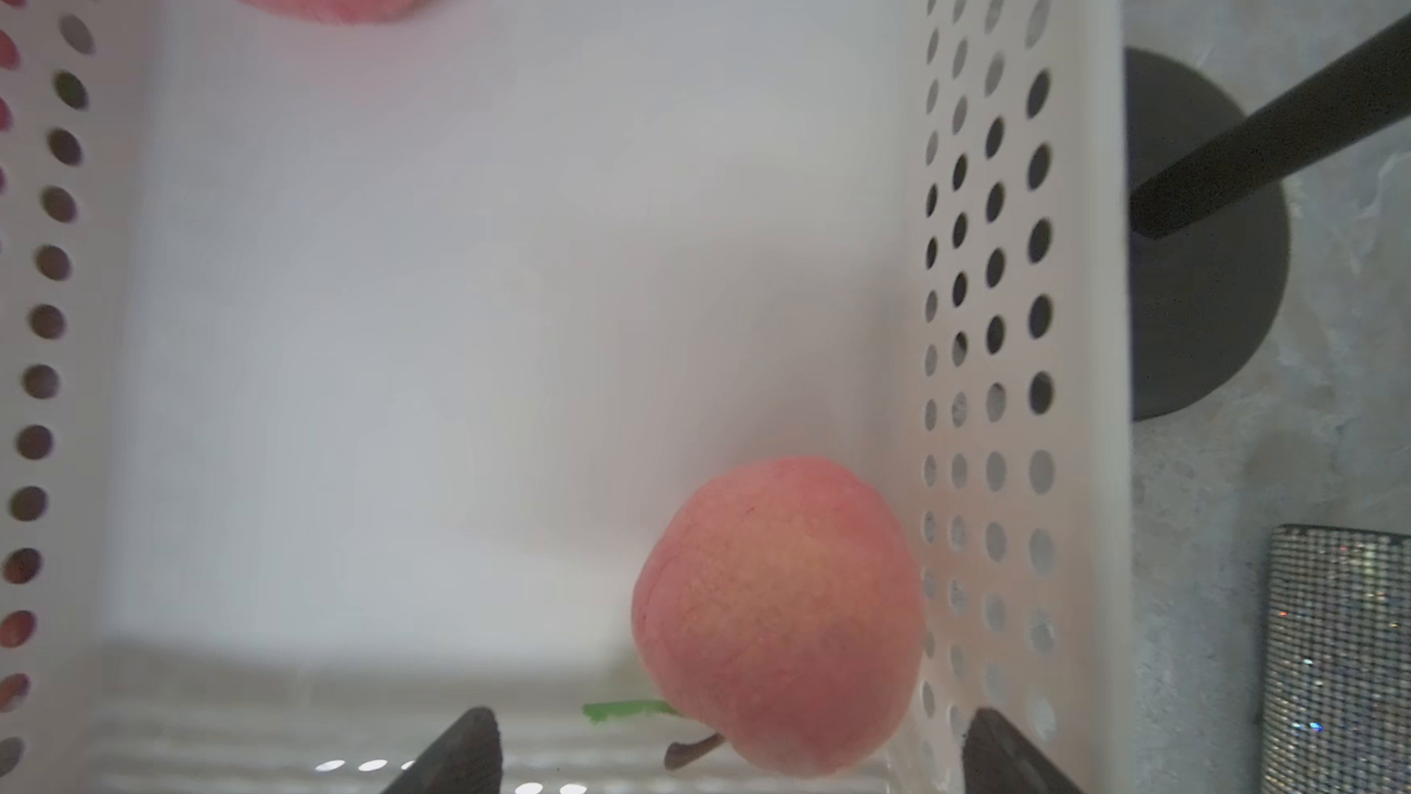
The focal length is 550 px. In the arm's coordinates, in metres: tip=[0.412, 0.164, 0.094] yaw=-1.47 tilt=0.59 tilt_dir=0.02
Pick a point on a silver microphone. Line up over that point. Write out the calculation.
Silver microphone: at (1369, 706)
Where the gripper would land: (727, 697)
Gap right in the picture: about 0.178 m
Gap up in the picture: about -0.014 m
Picture right, in the arm's axes = (cos(yaw), sin(yaw)) = (cos(-1.47), sin(-1.47)) = (0.101, -0.995)
Picture up, in the arm's axes = (-sin(yaw), cos(yaw)) = (0.995, 0.101)
Move = gap right * picture right + gap up * picture up = 0.178 * (0.101, -0.995) + (-0.014) * (0.995, 0.101) = (0.004, -0.179) m
Goal = tip + move = (0.412, 0.164) + (0.004, -0.179) = (0.416, -0.015) m
Distance to move = sqrt(0.004^2 + (-0.179)^2) = 0.179 m
Lined up to begin with (within 0.02 m)? 0.179 >= 0.02, so no
